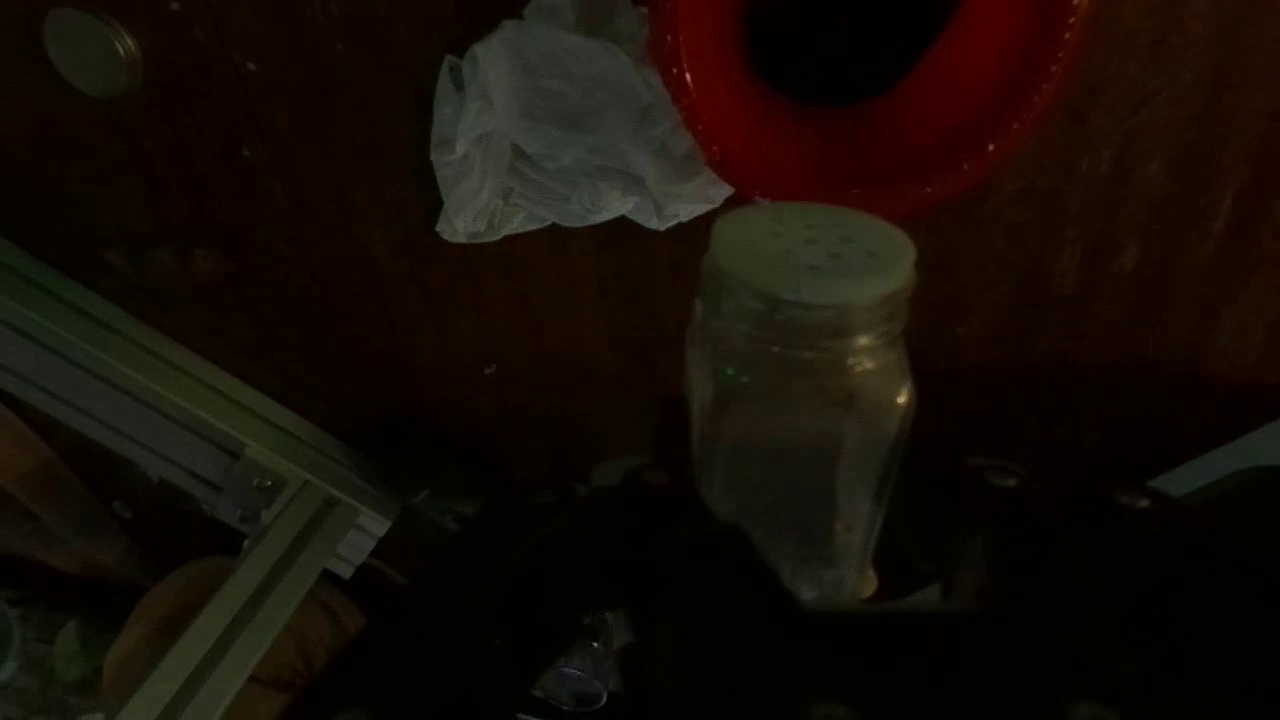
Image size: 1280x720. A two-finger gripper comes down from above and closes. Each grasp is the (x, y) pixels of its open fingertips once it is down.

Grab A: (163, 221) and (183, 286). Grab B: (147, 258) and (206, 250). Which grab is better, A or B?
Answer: A

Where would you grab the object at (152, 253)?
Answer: [[161, 220], [190, 287]]

